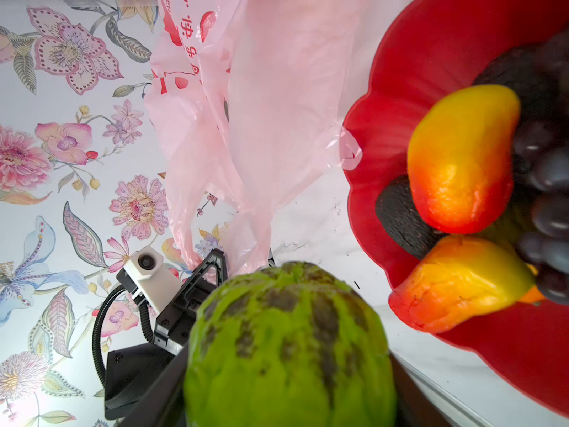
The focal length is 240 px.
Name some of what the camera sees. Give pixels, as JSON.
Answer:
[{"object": "green bumpy ball", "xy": [290, 351]}]

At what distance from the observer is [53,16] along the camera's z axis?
483 millimetres

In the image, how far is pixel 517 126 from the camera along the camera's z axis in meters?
0.114

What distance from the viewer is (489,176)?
0.390 feet

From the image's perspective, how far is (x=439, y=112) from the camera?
0.121 meters

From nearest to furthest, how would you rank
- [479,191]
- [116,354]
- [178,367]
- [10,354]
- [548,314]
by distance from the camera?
1. [178,367]
2. [479,191]
3. [548,314]
4. [116,354]
5. [10,354]

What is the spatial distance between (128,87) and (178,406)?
0.693 metres

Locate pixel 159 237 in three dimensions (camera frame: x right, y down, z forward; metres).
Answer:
(-0.332, 0.058, 0.631)

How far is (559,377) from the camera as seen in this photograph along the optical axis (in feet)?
0.530

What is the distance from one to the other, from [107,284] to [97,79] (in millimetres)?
457

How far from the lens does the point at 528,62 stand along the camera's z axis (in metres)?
0.115

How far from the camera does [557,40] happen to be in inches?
3.91

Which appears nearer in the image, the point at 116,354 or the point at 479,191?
the point at 479,191

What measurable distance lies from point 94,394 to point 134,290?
20.77 inches

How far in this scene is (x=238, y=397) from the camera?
5.3 centimetres

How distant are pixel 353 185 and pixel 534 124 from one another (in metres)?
0.146

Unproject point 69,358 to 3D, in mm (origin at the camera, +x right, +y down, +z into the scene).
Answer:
(-508, 320, 571)

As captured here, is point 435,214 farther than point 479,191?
Yes
